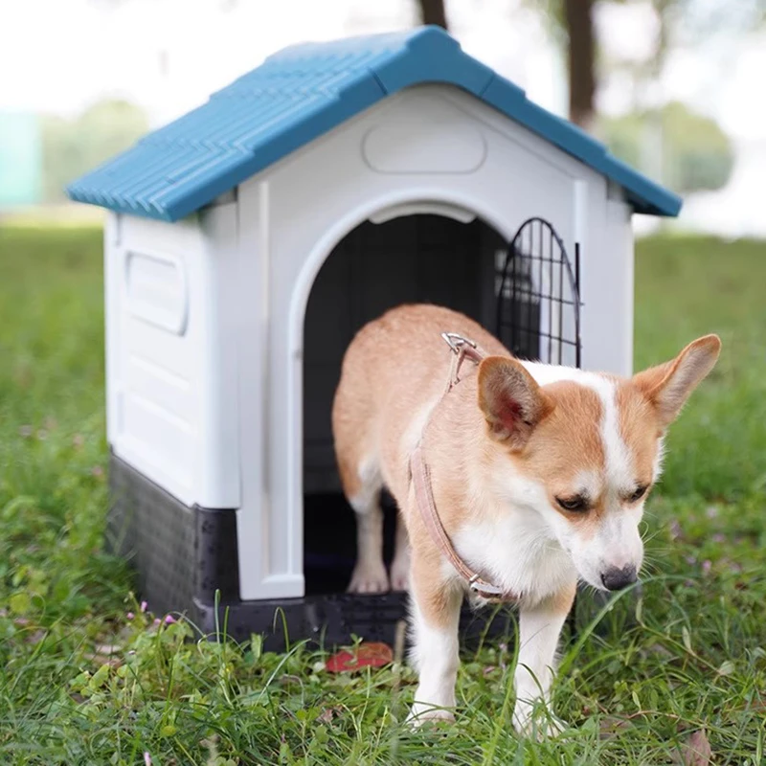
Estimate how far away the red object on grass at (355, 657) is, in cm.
400.0
